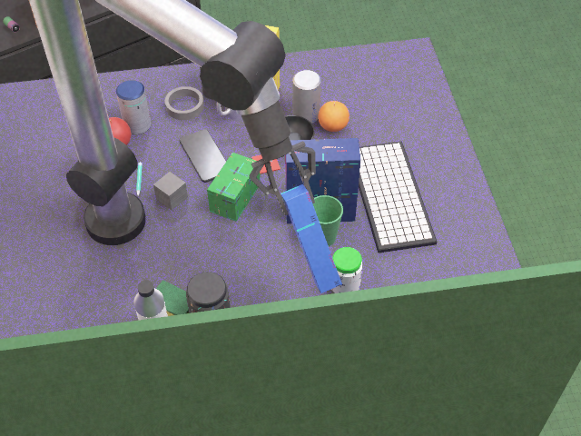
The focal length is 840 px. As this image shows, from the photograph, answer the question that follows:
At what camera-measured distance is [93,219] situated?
182.3 cm

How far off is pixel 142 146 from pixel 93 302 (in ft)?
1.445

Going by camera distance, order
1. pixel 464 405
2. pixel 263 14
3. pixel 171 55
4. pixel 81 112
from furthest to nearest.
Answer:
1. pixel 263 14
2. pixel 171 55
3. pixel 464 405
4. pixel 81 112

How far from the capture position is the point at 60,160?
1976mm

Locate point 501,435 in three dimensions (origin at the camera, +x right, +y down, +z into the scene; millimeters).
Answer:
(452, 465, 1802)

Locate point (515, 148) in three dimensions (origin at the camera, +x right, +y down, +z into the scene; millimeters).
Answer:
(850, -263, 3186)

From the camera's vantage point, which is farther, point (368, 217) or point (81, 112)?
point (368, 217)

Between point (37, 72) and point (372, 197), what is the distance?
4.073 feet

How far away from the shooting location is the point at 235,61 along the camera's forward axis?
1311 millimetres

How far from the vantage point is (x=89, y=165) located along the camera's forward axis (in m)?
1.658

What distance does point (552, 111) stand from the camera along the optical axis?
3307 mm

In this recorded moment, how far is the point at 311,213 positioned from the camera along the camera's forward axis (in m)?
1.475

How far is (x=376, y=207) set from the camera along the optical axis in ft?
6.115

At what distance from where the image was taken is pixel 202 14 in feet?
4.370

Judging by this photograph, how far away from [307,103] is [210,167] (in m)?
0.275

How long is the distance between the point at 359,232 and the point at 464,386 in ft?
1.397

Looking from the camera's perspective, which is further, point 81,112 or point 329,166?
point 329,166
